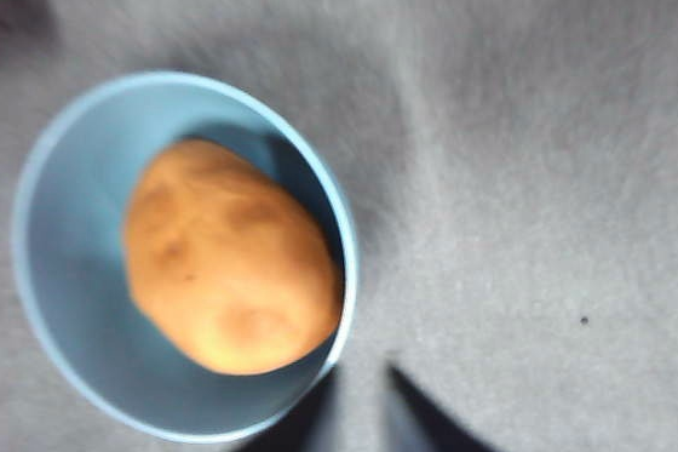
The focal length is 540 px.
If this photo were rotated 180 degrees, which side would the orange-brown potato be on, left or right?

Right

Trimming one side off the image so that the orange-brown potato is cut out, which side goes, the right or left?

Left

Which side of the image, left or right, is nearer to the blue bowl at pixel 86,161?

Left

